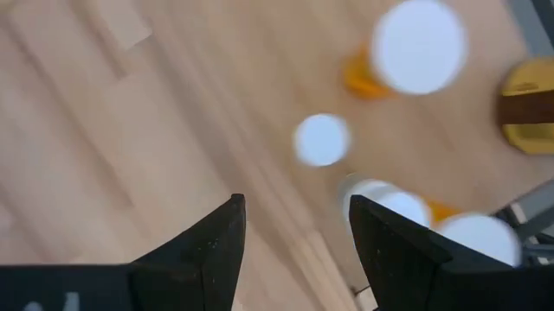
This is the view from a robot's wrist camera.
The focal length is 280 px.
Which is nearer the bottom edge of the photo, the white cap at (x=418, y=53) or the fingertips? the fingertips
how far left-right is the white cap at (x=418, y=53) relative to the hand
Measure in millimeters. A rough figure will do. right by 56 mm
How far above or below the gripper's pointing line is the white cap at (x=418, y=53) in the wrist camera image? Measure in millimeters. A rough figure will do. up by 55 mm
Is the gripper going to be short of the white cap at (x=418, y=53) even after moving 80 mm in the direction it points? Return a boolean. false
